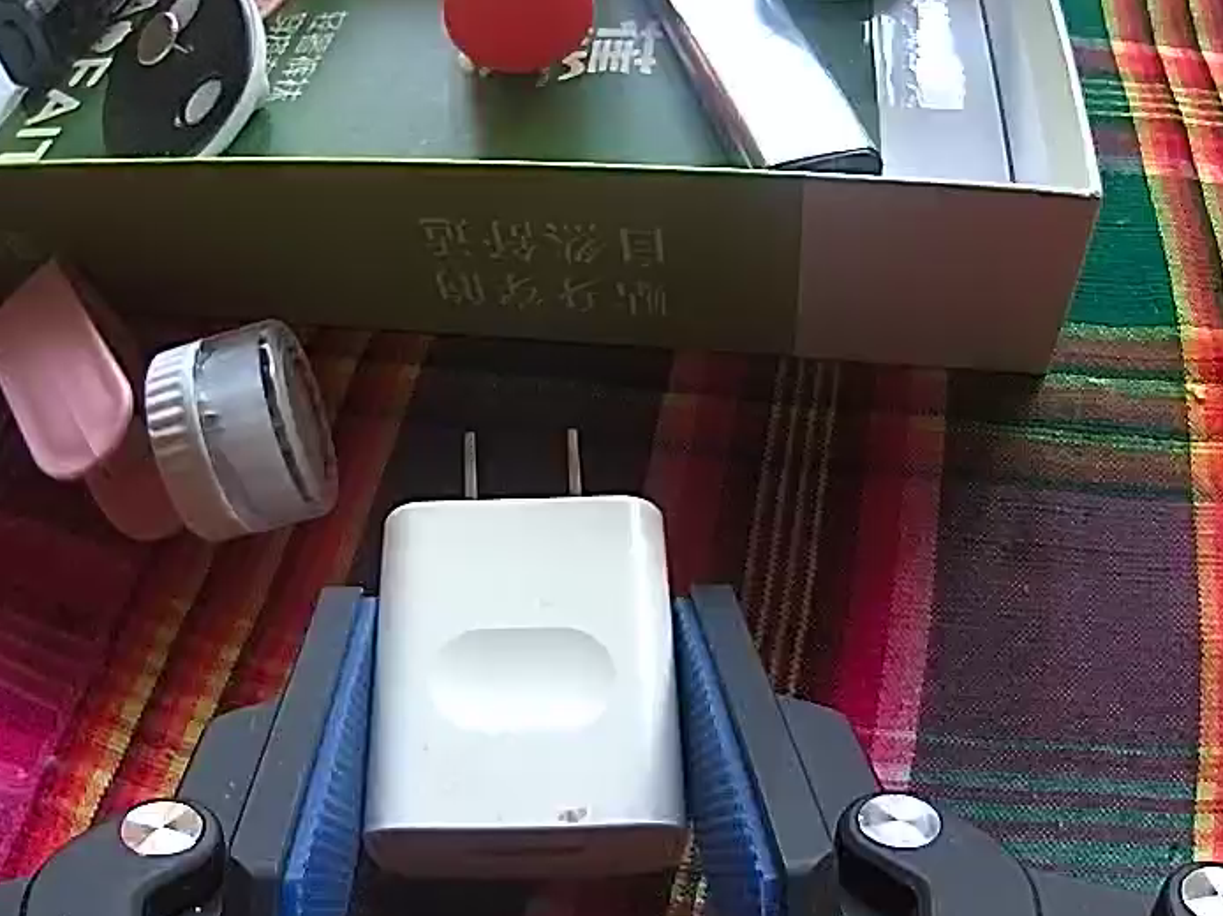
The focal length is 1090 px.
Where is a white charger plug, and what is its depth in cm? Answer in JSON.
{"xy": [524, 717], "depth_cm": 10.4}
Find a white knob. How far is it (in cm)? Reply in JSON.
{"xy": [242, 435], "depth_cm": 13.0}
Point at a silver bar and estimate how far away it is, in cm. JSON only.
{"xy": [753, 48], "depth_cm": 17.8}
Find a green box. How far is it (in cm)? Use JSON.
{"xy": [524, 259], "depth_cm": 14.6}
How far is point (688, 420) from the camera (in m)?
0.149
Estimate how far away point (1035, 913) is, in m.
0.065
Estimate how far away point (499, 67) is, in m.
0.196
